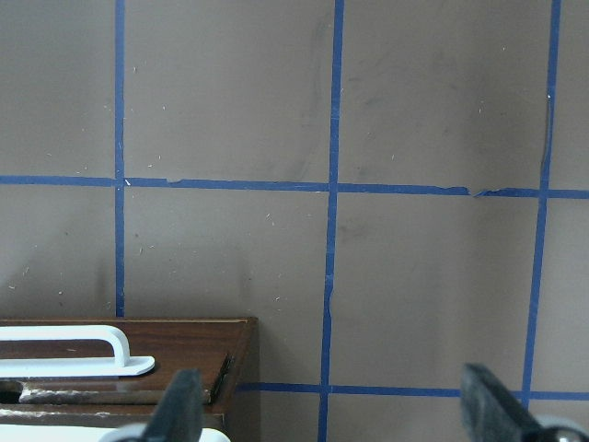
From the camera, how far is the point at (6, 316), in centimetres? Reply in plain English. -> Looks like 50.7 centimetres.
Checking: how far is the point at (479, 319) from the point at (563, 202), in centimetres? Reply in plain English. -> It's about 16.4 centimetres.
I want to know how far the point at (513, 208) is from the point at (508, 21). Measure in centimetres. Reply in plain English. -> Around 20.5 centimetres, point to point.
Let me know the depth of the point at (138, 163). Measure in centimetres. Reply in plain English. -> 48.7 centimetres from the camera.
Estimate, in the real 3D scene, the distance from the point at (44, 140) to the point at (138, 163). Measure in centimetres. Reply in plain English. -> Looks like 11.0 centimetres.
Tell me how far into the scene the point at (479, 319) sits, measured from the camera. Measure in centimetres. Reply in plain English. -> It's roughly 49.8 centimetres from the lens.
